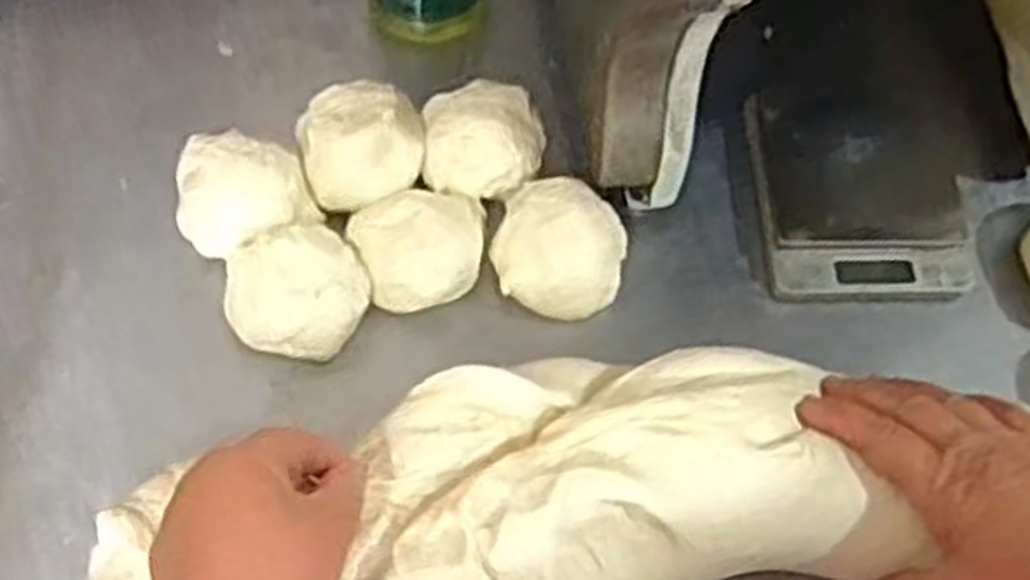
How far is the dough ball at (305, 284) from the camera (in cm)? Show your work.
Endpoints: (223, 293), (371, 293)
True span ≈ 7.4 cm
Apparent span = 371 - 223 = 148 px
Focal length ≈ 1100 px
Distance = focal length × true span / apparent span = 1100 × 7.4 / 148 = 55.0 cm
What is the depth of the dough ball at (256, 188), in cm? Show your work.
Endpoints: (175, 213), (321, 213)
True span ≈ 7.7 cm
Apparent span = 321 - 175 = 146 px
Distance = focal length × true span / apparent span = 1100 × 7.7 / 146 = 58.0 cm
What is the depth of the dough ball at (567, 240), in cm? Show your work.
Endpoints: (562, 176), (561, 322)
True span ≈ 7.5 cm
Apparent span = √((562 - 561)² + (322 - 176)²) = 146 px
Distance = focal length × true span / apparent span = 1100 × 7.5 / 146 = 56.5 cm
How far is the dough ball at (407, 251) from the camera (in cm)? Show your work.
Endpoints: (344, 233), (487, 233)
True span ≈ 7.3 cm
Apparent span = 487 - 344 = 143 px
Distance = focal length × true span / apparent span = 1100 × 7.3 / 143 = 56.2 cm
